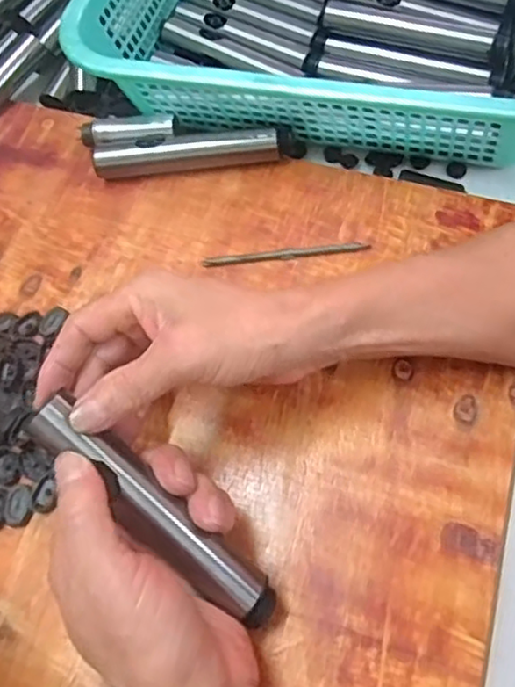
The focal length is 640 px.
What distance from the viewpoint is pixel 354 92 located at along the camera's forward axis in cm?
38.6

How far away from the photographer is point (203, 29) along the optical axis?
523mm

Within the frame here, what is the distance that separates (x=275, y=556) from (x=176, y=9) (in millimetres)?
454

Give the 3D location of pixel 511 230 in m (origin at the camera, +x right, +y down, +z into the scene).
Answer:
(0.148, -0.066, 0.357)

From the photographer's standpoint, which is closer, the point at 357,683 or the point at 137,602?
the point at 137,602

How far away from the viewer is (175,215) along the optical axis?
474 millimetres

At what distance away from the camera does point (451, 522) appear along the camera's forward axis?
0.369 meters

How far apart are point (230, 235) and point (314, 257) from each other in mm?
66

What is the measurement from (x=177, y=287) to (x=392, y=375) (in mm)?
149

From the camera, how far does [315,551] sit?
1.235ft

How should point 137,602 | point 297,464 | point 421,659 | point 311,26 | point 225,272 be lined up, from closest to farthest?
1. point 137,602
2. point 421,659
3. point 297,464
4. point 225,272
5. point 311,26

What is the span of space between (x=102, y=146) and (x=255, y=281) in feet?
0.544

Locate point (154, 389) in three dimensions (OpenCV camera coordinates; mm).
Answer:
(-48, 19, 328)

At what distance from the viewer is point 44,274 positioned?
47.3cm

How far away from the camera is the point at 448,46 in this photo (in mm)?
463

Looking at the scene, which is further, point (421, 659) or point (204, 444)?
point (204, 444)

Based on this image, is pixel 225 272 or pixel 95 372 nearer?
pixel 95 372

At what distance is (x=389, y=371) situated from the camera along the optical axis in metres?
0.406

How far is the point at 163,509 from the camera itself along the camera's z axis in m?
0.344

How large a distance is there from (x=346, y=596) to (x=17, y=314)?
0.277 m

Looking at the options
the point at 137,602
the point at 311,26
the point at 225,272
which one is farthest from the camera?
the point at 311,26

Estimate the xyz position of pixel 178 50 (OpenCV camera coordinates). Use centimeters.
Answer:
(-6.9, -25.4, 52.5)

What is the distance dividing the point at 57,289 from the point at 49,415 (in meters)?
0.155
